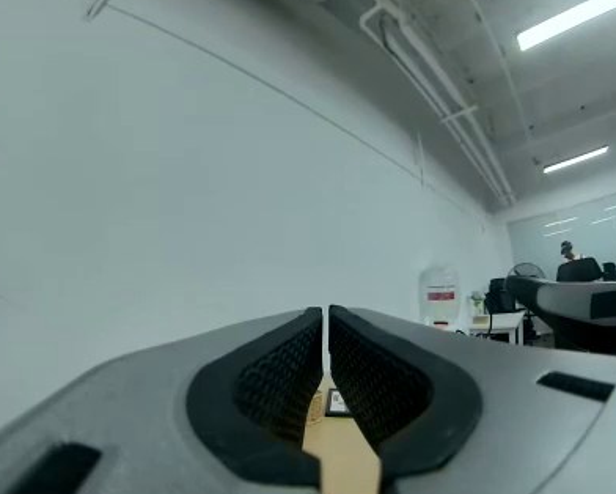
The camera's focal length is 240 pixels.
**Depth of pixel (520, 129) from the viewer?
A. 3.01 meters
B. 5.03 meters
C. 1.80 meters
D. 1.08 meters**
A

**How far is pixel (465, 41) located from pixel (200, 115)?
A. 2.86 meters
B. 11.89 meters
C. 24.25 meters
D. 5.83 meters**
A

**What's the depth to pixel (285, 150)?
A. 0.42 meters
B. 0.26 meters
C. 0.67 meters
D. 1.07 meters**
D

